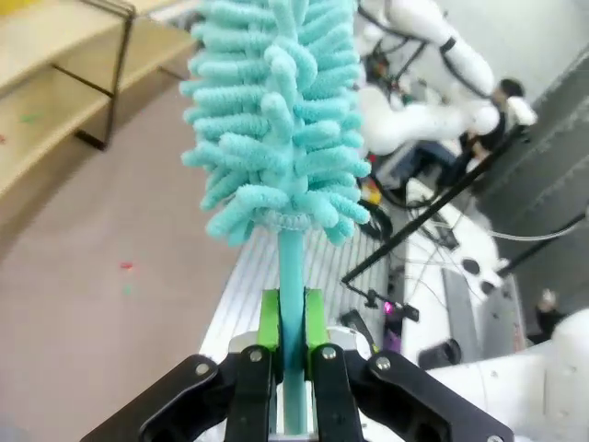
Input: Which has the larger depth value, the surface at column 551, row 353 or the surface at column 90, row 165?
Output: The surface at column 90, row 165 is further away.
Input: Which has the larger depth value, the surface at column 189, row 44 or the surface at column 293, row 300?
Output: The surface at column 189, row 44 is further away.
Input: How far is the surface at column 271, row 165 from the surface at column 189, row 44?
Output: My estimate is 89cm.
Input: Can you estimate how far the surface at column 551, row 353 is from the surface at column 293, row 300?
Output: About 35cm apart.
